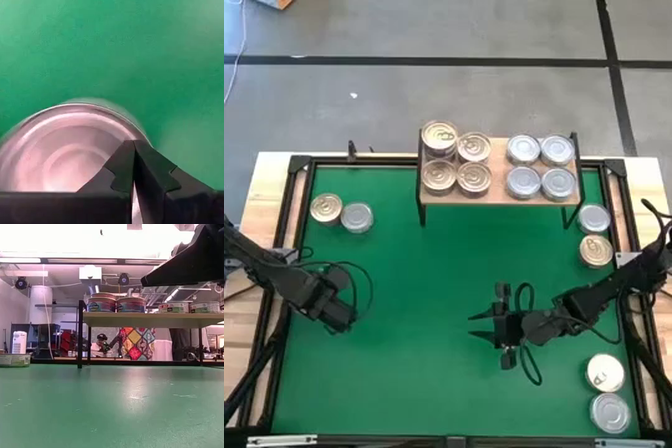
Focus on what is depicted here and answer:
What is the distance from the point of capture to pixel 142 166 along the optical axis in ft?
0.263

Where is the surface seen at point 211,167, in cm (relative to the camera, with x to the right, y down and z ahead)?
(6.2, 3.4, 12.9)

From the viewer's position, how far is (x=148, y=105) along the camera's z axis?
0.413 ft

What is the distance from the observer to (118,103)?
129mm

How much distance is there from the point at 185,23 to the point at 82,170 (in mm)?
103

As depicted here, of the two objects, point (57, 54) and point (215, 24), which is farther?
point (57, 54)

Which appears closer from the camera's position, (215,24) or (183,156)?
(215,24)

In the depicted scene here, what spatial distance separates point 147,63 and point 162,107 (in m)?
0.026

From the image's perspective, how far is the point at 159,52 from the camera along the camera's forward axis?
0.116 metres

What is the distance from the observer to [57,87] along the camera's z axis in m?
0.136

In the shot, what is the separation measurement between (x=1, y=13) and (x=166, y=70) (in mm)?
105

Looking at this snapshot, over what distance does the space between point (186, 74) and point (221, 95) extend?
0.072 feet

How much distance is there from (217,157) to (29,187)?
0.117 meters

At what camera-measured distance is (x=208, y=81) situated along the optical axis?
11.4 cm

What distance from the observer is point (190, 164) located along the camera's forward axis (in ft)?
0.431

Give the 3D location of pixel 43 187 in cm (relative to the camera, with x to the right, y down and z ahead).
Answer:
(-4.3, 4.7, 13.2)

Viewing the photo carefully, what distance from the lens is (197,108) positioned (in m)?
0.120

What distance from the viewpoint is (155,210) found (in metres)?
0.068

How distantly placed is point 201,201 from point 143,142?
59 millimetres

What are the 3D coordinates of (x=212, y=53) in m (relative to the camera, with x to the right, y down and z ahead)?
(0.053, -0.031, 0.110)
